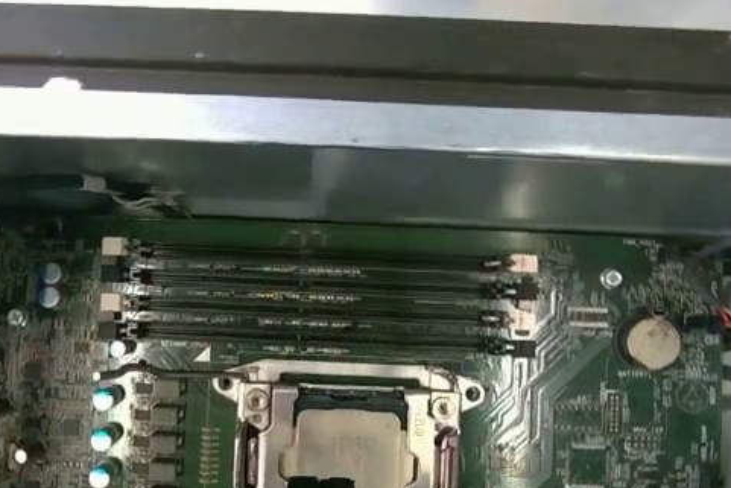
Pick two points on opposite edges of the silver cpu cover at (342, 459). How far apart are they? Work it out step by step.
Actual size ~ 8.3 cm
Endpoints: (235, 454), (458, 465)
Size in pixels = sqrt((458 - 235)**2 + (465 - 454)**2) = 223 px
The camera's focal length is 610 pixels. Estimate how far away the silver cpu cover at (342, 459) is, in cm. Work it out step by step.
Distance from the camera = focal length * actual size / size in pixels = 610 * 8.3 / 223 = 22.7 cm
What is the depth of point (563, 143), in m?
0.084
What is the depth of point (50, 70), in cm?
8.5
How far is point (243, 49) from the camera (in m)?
0.083
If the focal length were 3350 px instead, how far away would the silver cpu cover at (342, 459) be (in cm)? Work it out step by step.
Distance from the camera = focal length * actual size / size in pixels = 3350 * 8.3 / 223 = 124.7 cm
